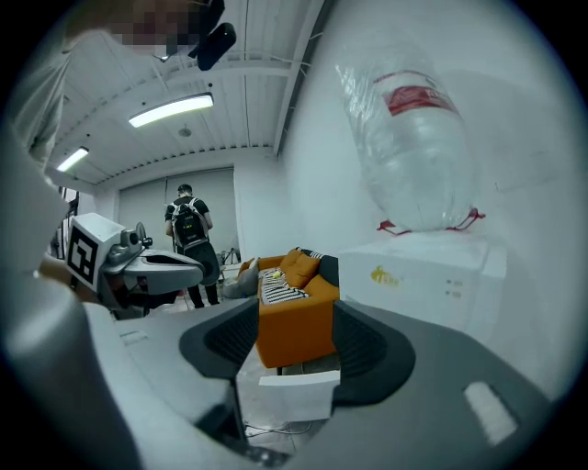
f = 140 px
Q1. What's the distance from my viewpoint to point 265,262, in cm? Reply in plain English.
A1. Point 265,262 appears at a camera distance of 210.5 cm.

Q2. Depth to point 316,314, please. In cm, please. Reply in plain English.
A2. The z-distance from the camera to point 316,314 is 63.2 cm.

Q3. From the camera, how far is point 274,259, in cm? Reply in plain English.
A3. Point 274,259 appears at a camera distance of 213.2 cm.

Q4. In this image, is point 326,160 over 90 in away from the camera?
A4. No

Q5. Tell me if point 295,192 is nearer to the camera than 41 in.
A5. No

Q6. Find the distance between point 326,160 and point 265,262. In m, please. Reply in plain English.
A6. The straight-line distance between point 326,160 and point 265,262 is 1.659 m.

